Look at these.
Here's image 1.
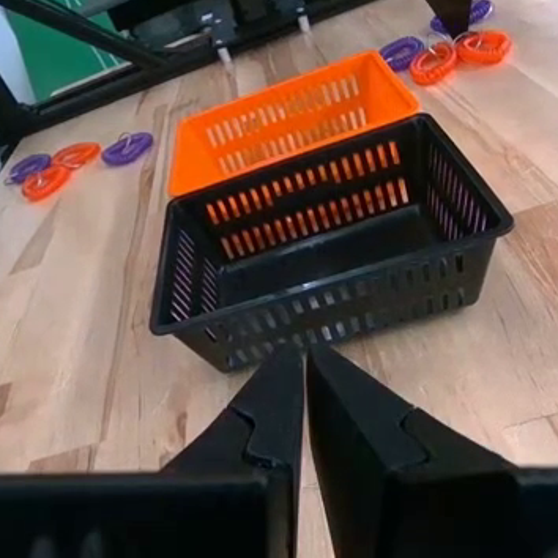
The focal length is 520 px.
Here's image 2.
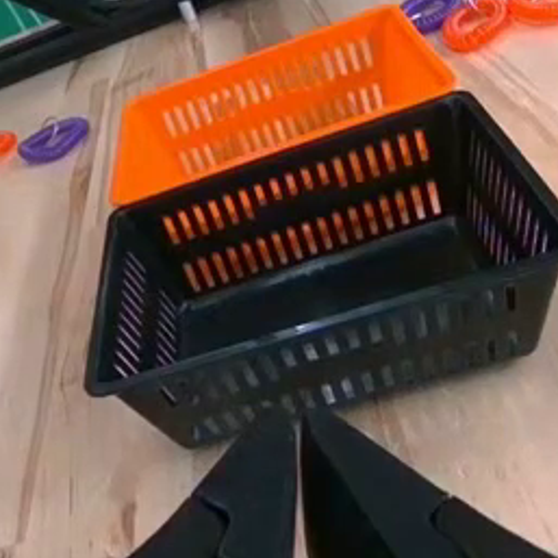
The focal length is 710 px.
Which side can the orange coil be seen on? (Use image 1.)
right

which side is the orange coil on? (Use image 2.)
right

